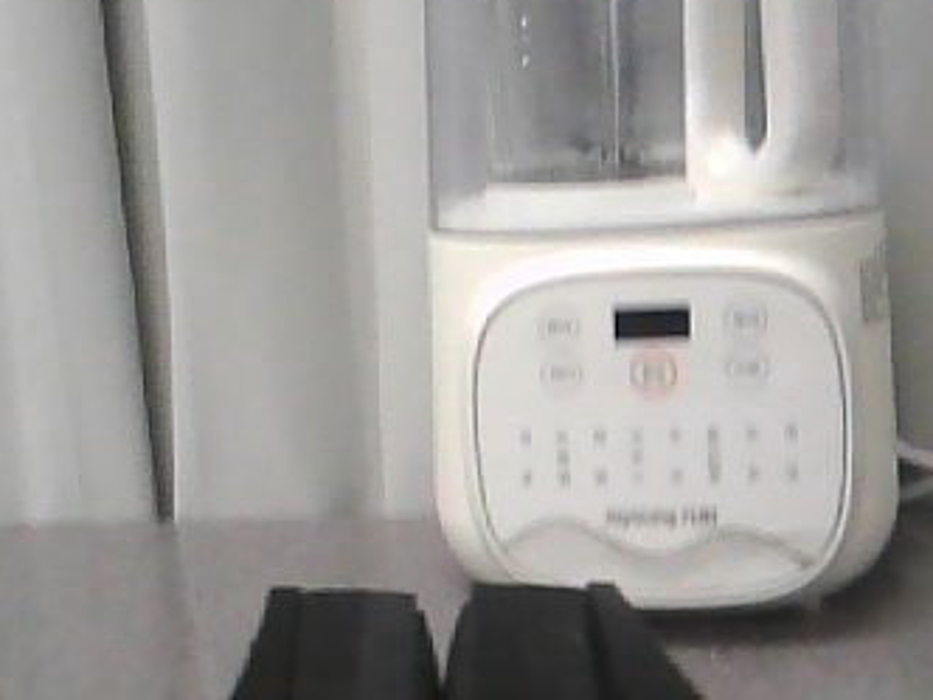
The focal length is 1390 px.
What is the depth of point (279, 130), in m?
0.775
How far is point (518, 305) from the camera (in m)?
0.564
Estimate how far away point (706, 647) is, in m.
0.570
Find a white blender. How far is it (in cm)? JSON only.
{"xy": [670, 425], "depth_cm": 55.7}
